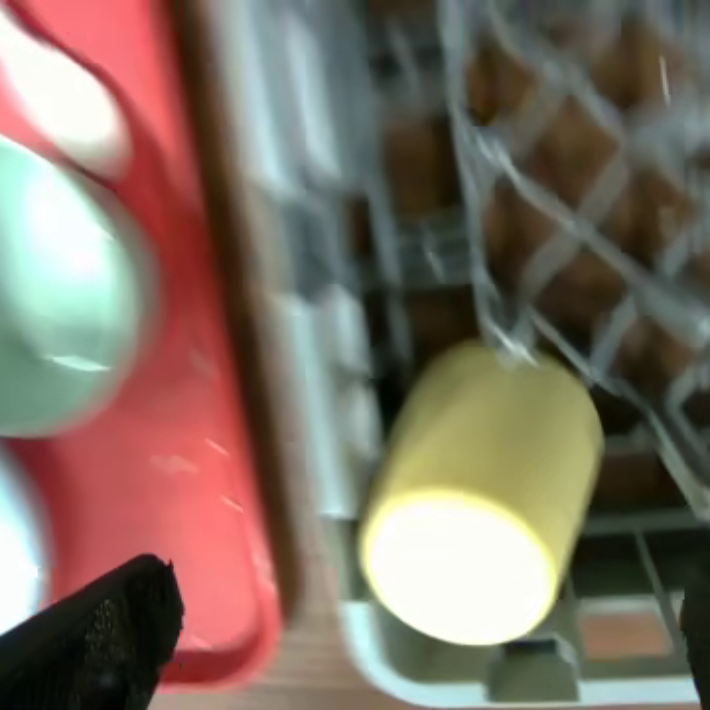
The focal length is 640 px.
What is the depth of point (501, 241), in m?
0.257
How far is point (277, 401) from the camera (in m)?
0.294
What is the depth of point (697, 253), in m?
0.249
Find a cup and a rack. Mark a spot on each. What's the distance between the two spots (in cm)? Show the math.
Cup: at (480, 492), depth ≈ 17.8 cm
Rack: at (391, 661), depth ≈ 20.3 cm
Gap in the image plane ≈ 6.5 cm
Depth gap = 20.3 - 17.8 = 2.5 cm
Total distance = sqrt(gap in the image plane^2 + depth gap^2) = sqrt(6.5^2 + 2.5^2) = 7.0 cm
